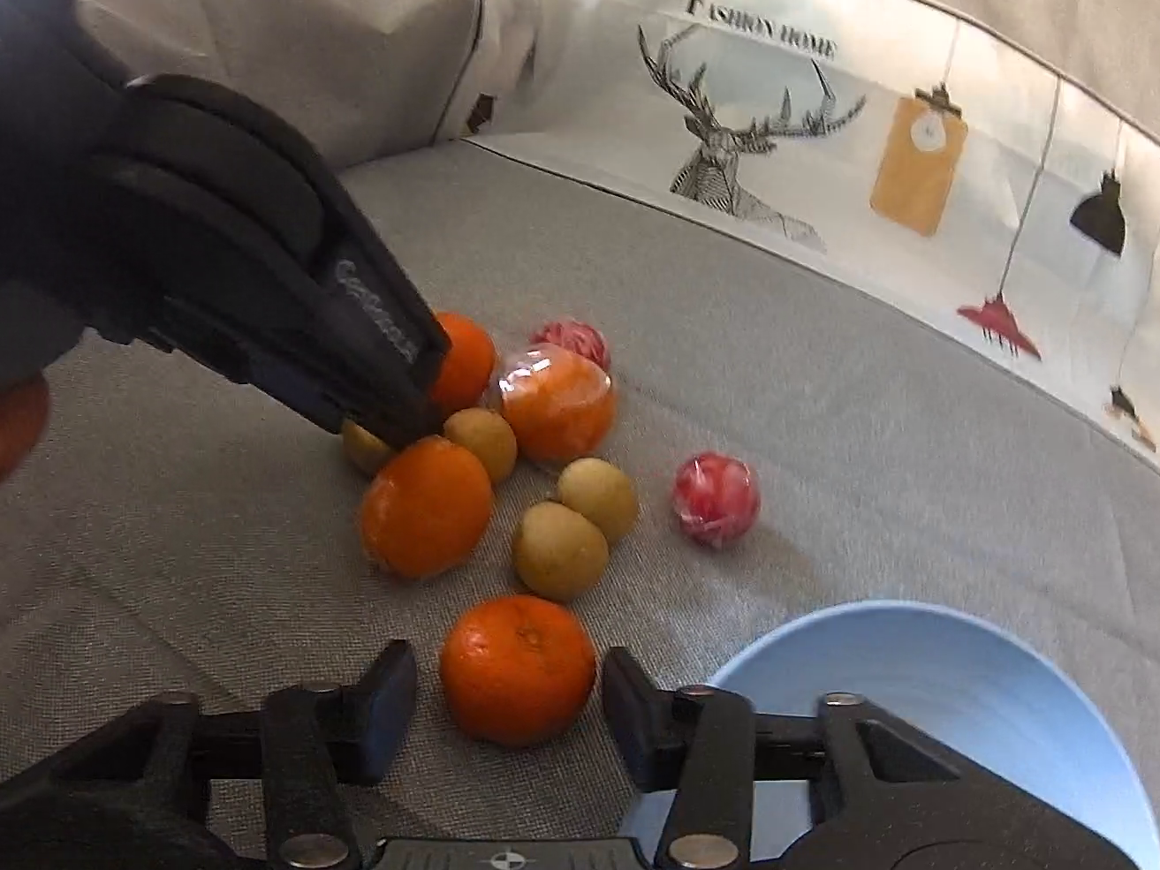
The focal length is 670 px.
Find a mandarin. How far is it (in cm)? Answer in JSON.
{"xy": [519, 669], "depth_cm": 13.0}
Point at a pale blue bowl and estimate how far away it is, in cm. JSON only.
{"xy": [959, 690], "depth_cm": 17.0}
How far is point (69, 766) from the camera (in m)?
0.06
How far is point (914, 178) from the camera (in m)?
0.40
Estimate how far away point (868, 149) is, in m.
0.41
